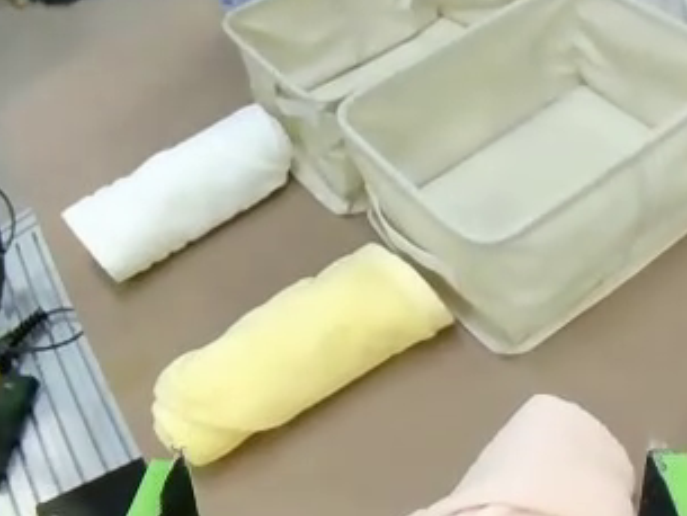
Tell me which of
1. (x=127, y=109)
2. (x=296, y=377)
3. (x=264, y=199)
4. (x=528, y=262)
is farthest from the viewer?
(x=127, y=109)

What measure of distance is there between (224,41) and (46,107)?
26.6 centimetres

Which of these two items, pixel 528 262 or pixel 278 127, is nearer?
pixel 528 262

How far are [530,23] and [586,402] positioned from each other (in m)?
0.351

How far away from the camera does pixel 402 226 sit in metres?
0.640

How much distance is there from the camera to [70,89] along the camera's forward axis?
1077 millimetres

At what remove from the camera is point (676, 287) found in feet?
2.028

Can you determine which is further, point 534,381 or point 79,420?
point 79,420

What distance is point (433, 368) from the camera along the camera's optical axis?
63.6 cm

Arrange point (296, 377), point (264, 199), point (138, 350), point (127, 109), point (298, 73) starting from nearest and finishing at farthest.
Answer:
1. point (296, 377)
2. point (138, 350)
3. point (264, 199)
4. point (298, 73)
5. point (127, 109)

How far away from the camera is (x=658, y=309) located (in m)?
0.611

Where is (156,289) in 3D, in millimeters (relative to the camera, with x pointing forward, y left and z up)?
(779, 182, -31)

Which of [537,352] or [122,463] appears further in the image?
[122,463]

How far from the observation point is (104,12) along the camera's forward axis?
3.224 metres

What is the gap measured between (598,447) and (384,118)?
34.0 centimetres

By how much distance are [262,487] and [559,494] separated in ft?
0.801

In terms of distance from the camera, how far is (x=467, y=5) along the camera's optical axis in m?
0.898

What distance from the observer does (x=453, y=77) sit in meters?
0.705

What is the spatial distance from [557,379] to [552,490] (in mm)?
150

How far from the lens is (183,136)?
0.928m

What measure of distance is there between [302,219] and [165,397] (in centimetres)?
25.1

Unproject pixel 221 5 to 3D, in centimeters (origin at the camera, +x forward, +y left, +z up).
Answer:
(103.1, 16.4, 32.9)

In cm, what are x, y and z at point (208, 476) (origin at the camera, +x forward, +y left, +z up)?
(62.6, 10.9, -17.2)
